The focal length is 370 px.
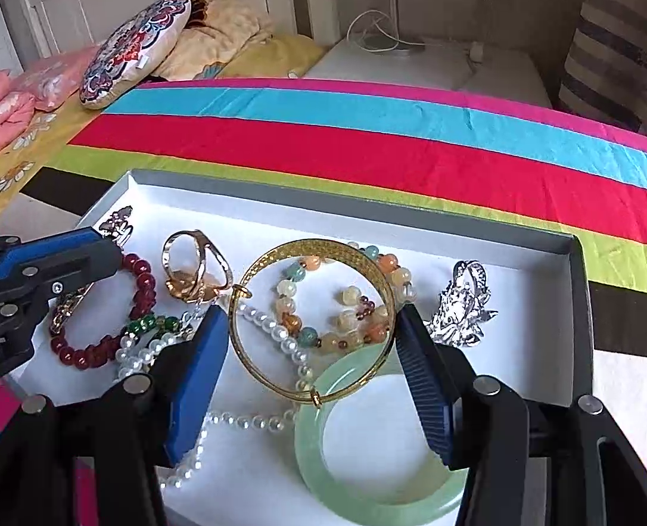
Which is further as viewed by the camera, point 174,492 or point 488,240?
point 488,240

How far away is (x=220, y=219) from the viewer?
23.0 cm

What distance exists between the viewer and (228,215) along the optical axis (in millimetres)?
228

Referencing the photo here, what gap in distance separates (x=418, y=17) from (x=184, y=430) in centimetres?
102.2

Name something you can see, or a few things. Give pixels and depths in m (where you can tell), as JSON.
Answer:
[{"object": "dark red bead bracelet", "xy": [114, 307]}, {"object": "gold bangle", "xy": [310, 313]}, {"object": "silver brooch", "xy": [462, 304], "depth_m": 0.161}, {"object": "shallow white tray", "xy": [572, 307], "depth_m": 0.147}]

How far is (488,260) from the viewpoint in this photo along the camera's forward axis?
0.606 feet

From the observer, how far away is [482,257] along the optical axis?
185mm

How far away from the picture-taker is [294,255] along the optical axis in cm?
14.5

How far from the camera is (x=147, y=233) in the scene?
232mm

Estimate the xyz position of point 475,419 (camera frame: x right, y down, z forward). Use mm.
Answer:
(34, 36, 73)

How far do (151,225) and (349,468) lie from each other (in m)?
0.199

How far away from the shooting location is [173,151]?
30.1cm

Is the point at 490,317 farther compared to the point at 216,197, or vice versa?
the point at 216,197

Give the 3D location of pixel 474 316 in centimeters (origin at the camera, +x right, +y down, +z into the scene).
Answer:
(7.2, 2.6, 16.3)

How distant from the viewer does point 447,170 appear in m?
0.247

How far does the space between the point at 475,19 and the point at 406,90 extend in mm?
680

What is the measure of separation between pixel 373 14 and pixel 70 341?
0.943 metres

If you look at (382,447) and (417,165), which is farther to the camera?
(417,165)
